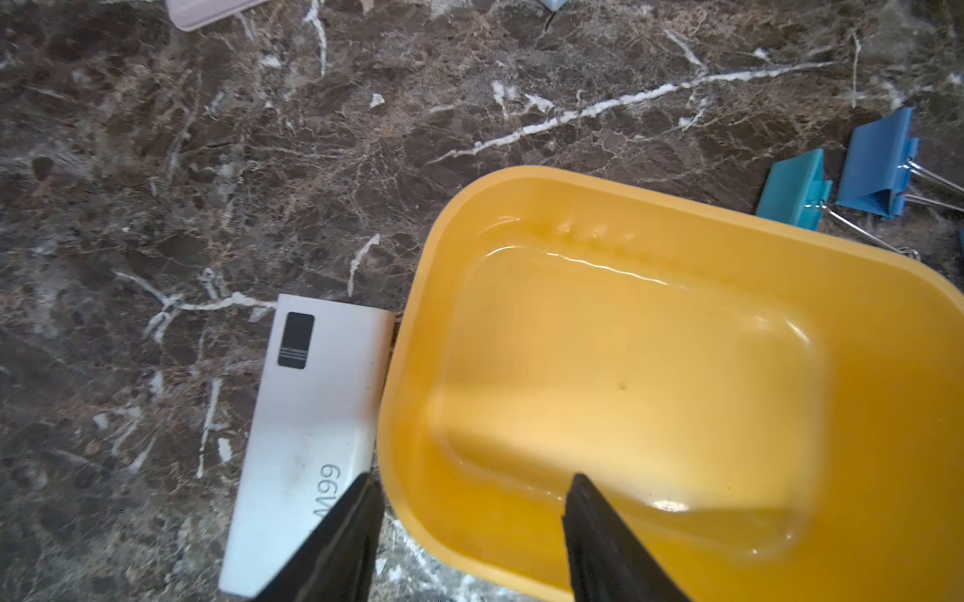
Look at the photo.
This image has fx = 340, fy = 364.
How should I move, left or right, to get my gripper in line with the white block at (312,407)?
Left!
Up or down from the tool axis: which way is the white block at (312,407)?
Down.
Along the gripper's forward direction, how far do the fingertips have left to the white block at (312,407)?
7.3cm.
